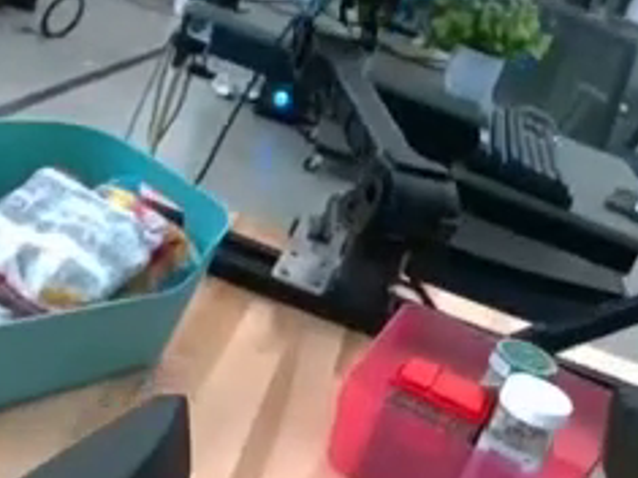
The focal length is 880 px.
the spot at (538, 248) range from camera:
140.6 cm
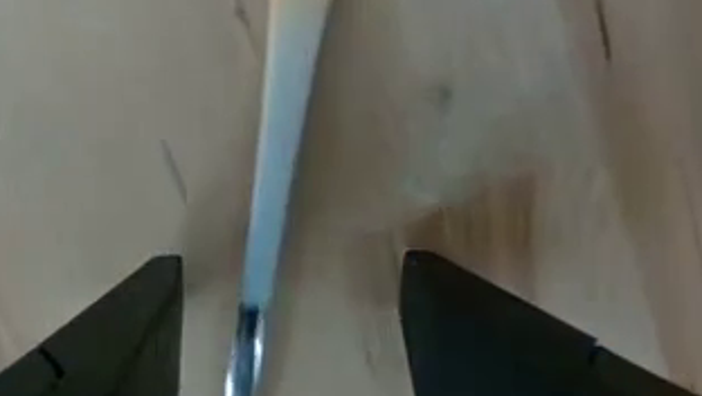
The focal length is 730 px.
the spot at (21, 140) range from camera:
10.0 cm
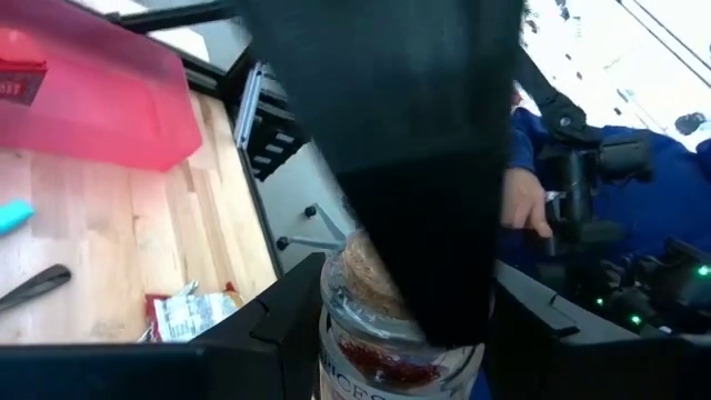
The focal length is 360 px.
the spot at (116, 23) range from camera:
48.4 cm
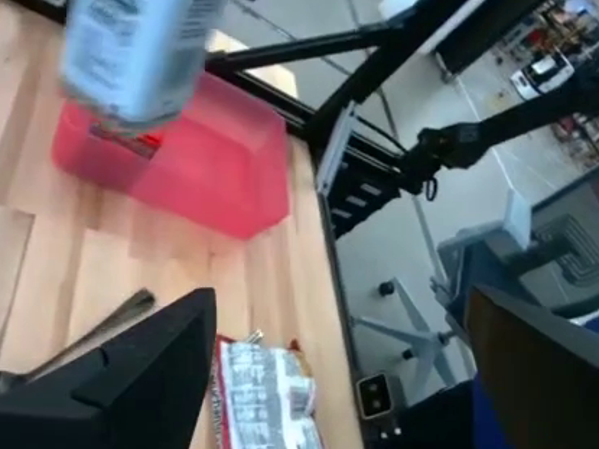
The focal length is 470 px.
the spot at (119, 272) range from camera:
43.9 cm
